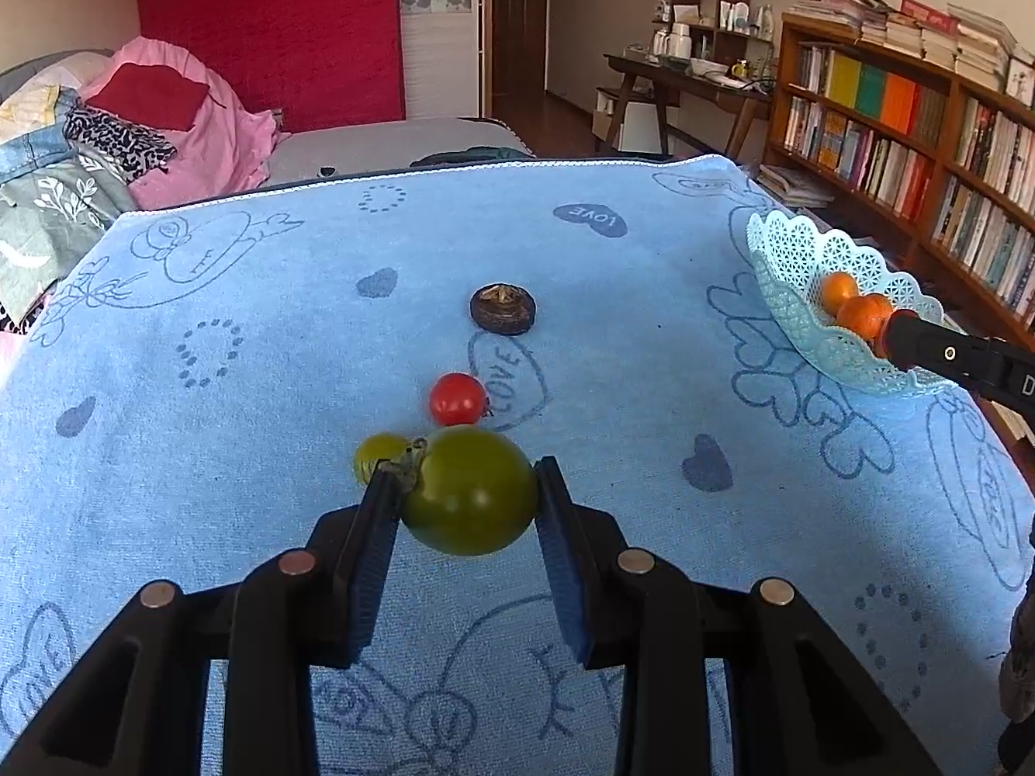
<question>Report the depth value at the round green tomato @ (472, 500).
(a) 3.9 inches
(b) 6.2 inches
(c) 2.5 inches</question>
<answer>(a)</answer>
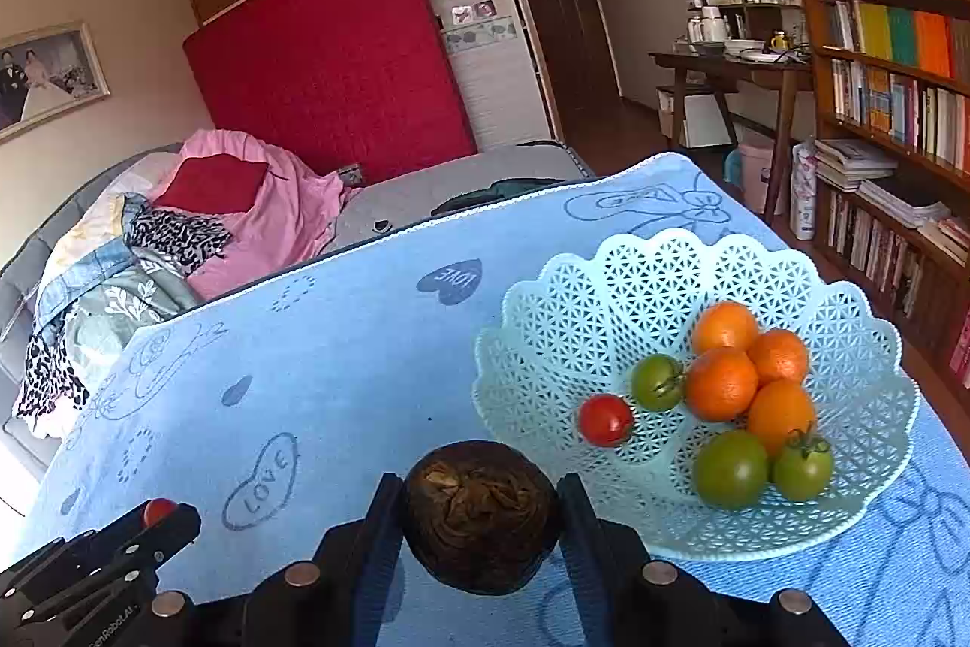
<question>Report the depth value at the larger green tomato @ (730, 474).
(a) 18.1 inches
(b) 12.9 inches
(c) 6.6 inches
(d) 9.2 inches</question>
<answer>(c)</answer>
